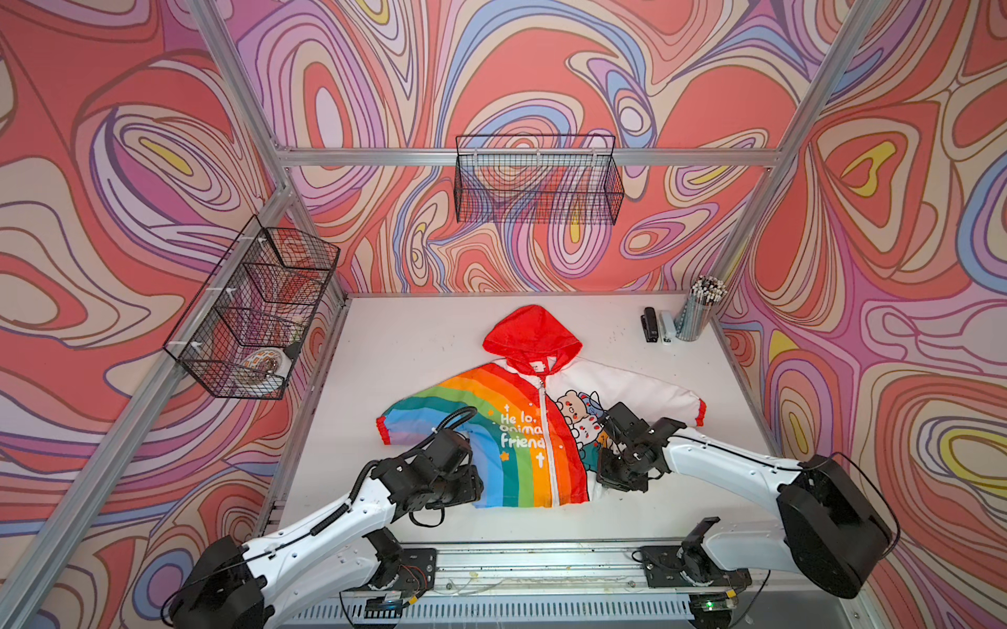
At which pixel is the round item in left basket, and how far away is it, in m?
(266, 367), 0.720 m
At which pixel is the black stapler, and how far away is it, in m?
(649, 320), 1.114 m
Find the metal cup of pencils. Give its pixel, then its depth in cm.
(691, 316), 104.7 cm
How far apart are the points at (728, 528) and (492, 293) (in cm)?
87.3
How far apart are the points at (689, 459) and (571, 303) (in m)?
0.710
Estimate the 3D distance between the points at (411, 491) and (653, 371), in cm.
73.0
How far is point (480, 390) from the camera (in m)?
0.984
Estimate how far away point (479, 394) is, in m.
0.974
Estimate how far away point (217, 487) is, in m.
0.746
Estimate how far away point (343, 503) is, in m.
0.511
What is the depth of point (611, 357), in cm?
108.6
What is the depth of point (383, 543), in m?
0.657
